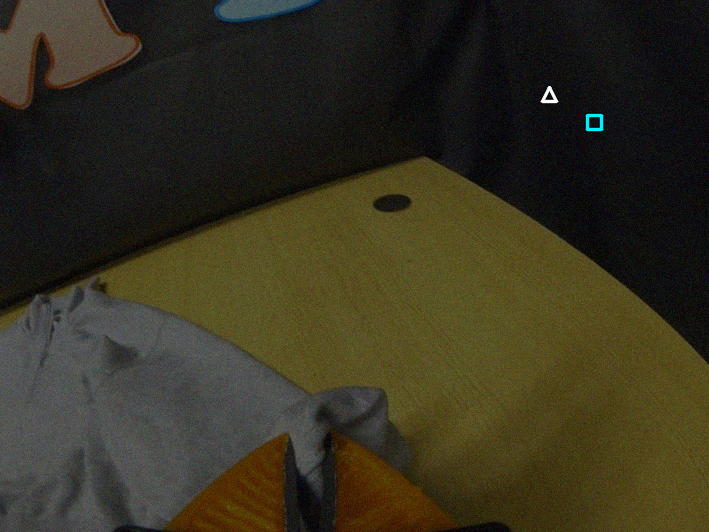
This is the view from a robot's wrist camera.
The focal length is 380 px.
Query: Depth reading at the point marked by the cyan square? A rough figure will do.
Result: About 21 inches
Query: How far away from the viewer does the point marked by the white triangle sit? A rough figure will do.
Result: About 23 inches
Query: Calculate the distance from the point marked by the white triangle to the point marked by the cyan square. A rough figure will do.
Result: About 4 inches
